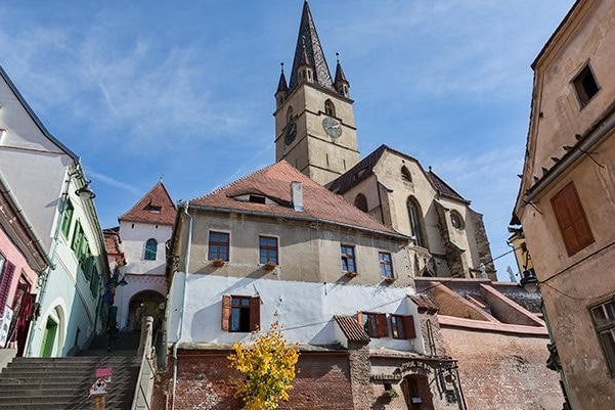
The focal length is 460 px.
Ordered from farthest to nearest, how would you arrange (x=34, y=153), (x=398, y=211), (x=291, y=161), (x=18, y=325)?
(x=291, y=161) → (x=398, y=211) → (x=34, y=153) → (x=18, y=325)

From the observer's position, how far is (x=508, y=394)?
67.0 feet

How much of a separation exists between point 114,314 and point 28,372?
17.1 m

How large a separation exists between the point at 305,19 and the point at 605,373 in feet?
225

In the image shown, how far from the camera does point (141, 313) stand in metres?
29.3

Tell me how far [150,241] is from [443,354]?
20230 mm

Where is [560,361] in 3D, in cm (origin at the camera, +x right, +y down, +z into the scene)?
(654, 405, 1200)

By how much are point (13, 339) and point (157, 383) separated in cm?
431

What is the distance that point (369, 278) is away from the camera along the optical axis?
66.8ft

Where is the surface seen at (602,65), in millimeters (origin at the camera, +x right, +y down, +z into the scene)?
(6665, -3149, 10389)

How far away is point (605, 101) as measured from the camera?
33.5ft

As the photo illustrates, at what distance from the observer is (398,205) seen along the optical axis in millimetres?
38510

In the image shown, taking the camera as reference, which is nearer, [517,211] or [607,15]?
[607,15]

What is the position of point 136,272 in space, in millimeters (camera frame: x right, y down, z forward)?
(-11044, 4357, 29974)

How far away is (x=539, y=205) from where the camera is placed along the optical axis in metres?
12.5

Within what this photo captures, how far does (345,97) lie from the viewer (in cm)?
6061

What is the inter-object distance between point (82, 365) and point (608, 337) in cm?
1308

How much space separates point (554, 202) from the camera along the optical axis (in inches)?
464

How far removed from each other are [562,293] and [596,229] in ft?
7.06

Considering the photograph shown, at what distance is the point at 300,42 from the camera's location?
66.5 meters

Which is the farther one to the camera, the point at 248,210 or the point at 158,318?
the point at 158,318

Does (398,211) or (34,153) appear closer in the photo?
(34,153)

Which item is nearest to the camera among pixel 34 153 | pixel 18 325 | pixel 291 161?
pixel 18 325
